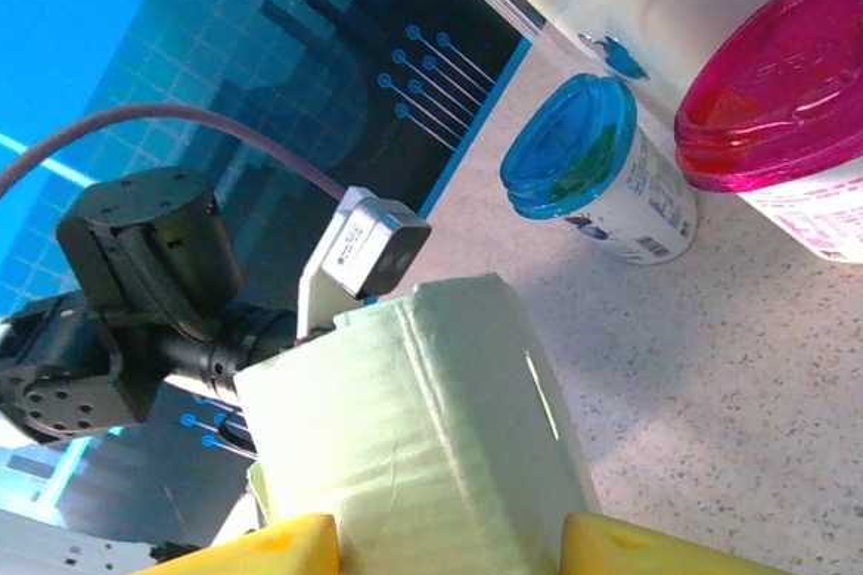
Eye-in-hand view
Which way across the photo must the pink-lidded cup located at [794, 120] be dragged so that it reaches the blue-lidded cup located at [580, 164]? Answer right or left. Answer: left
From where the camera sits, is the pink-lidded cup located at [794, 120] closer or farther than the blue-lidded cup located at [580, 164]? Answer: closer
